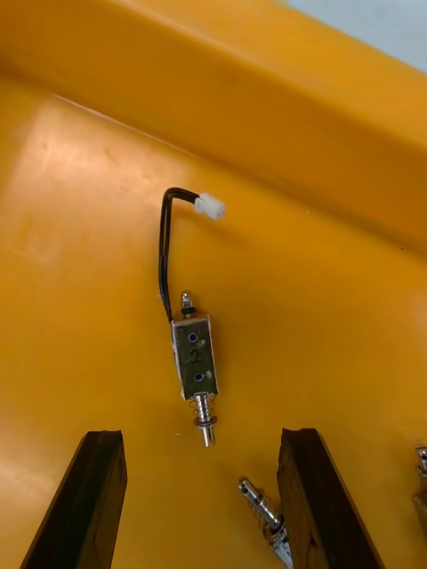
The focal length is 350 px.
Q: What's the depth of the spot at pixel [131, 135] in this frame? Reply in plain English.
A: Roughly 0.139 m from the viewpoint.
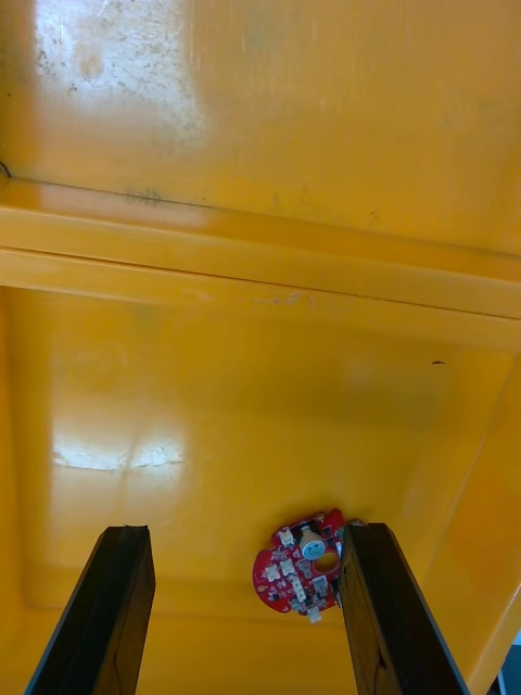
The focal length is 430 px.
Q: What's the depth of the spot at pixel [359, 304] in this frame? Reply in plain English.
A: Roughly 0.173 m from the viewpoint.
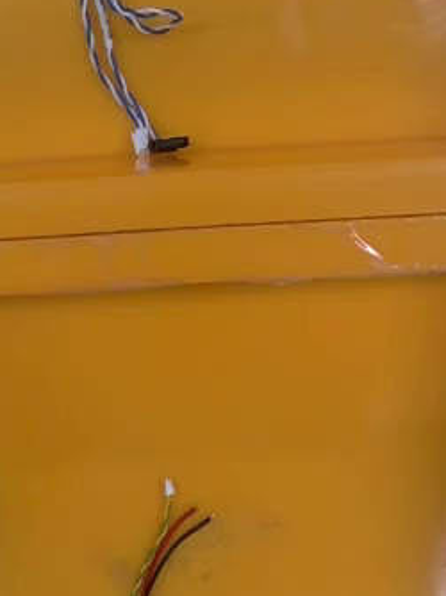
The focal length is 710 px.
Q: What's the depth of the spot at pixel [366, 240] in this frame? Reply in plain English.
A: Roughly 0.201 m from the viewpoint.
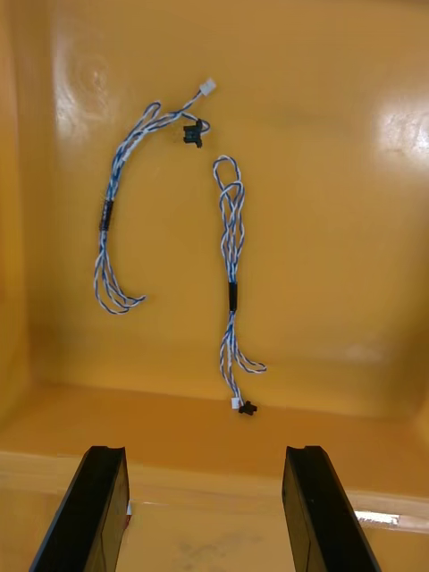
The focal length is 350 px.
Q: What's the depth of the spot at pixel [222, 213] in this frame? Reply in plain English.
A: Roughly 0.219 m from the viewpoint.
